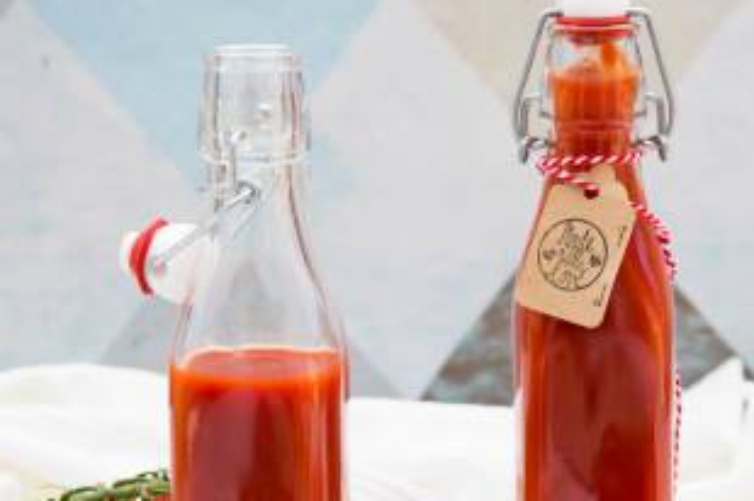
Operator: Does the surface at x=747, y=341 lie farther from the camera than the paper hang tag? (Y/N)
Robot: Y
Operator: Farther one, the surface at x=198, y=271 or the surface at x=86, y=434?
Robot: The surface at x=86, y=434
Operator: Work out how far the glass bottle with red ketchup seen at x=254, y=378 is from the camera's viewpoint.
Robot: 994 mm
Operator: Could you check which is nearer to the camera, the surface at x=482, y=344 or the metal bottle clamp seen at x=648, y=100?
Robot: The metal bottle clamp seen at x=648, y=100
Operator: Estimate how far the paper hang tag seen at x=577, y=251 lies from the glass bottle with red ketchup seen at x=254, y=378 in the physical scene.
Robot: 135 mm
